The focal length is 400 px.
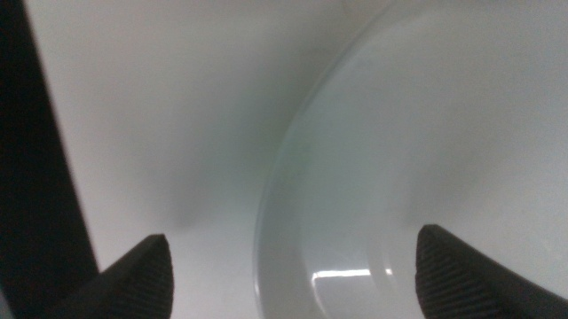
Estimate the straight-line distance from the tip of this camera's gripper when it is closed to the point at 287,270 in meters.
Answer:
0.022

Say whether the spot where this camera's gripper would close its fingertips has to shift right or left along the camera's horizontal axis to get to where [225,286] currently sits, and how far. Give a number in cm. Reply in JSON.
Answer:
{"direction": "left", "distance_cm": 2.4}

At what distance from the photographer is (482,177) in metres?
0.125

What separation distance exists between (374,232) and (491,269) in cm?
4.8

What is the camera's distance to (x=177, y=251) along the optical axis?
138 mm

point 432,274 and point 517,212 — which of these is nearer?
point 432,274

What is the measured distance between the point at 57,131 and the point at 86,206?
25 millimetres

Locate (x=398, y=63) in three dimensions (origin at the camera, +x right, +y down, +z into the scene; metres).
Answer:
(0.032, -0.027, 0.113)

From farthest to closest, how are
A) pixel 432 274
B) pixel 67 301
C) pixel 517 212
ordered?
pixel 517 212 → pixel 432 274 → pixel 67 301

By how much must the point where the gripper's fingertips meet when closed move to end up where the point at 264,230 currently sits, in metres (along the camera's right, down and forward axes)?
(-0.010, -0.007, 0.016)

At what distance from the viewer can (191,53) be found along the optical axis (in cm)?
11.3

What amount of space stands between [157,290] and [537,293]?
89mm

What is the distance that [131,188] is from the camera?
127 mm

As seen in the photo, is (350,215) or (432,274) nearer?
(432,274)

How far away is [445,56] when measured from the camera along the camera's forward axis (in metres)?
0.113

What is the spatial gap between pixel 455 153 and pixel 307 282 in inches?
2.59

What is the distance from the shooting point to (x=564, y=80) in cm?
11.4

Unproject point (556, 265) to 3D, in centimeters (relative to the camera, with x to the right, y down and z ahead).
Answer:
(9.1, 3.6, 13.5)

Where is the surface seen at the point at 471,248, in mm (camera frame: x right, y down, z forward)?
(47, 22, 101)

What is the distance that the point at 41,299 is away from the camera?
0.473 feet

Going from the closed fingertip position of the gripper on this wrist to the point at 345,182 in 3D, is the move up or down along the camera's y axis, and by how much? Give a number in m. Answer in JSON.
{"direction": "up", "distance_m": 0.024}

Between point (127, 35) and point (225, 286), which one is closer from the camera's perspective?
point (127, 35)

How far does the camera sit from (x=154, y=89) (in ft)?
0.380

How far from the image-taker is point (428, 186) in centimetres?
12.5

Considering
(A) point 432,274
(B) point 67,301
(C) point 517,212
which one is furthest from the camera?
(C) point 517,212

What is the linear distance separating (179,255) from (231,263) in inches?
0.70

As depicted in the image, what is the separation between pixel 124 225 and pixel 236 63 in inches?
2.56
